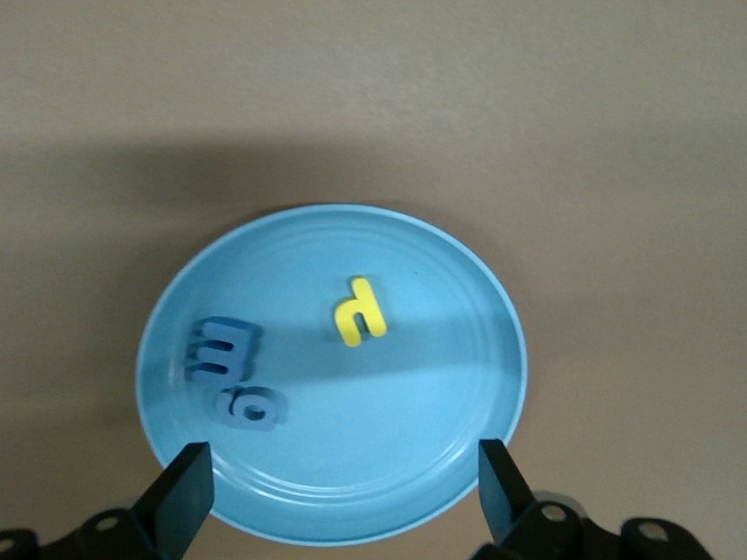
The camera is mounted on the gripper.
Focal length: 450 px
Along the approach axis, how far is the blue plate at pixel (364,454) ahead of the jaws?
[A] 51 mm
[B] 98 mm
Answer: B
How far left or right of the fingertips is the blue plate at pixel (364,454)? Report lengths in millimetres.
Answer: 5 mm to the right
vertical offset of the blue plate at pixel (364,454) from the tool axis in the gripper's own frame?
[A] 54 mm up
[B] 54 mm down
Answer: B
